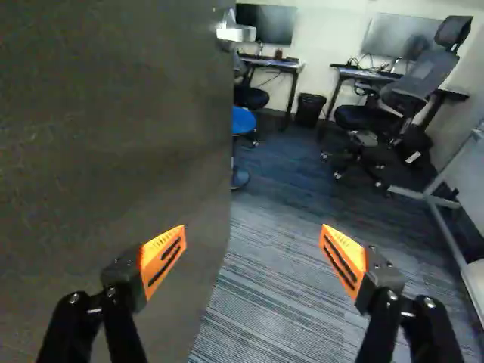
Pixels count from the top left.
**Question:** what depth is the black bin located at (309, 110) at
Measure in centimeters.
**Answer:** About 248.3 cm.

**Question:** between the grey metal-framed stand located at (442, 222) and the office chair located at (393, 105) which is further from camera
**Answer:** The office chair.

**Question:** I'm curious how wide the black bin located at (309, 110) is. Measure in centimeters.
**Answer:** About 31.2 cm.

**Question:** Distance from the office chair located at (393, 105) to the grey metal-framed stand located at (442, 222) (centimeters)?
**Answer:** About 96.4 cm.

